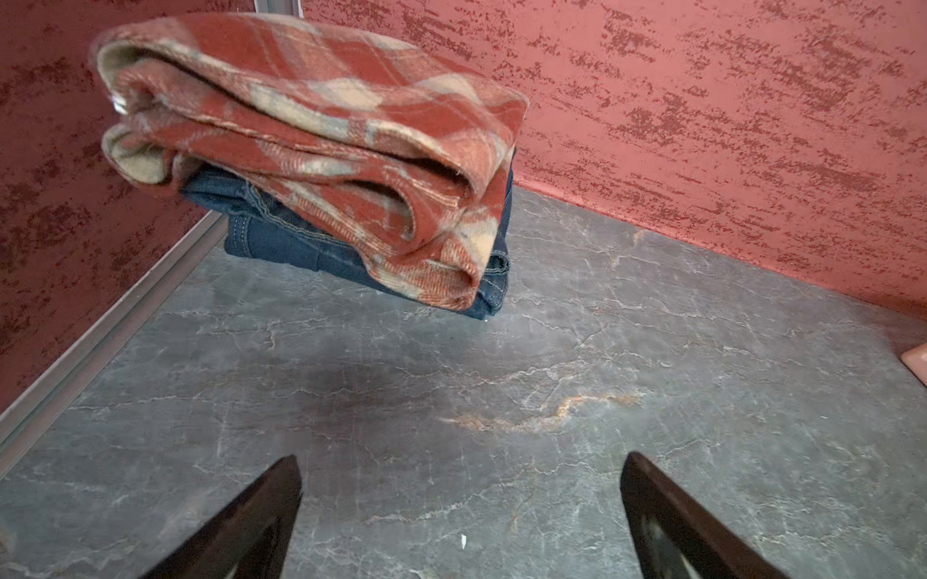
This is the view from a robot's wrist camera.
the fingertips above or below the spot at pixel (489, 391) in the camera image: Below.
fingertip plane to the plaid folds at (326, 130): 11 cm.
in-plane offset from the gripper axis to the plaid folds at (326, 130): 6 cm to the left, then 8 cm up.
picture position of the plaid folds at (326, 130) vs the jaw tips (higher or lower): Higher.
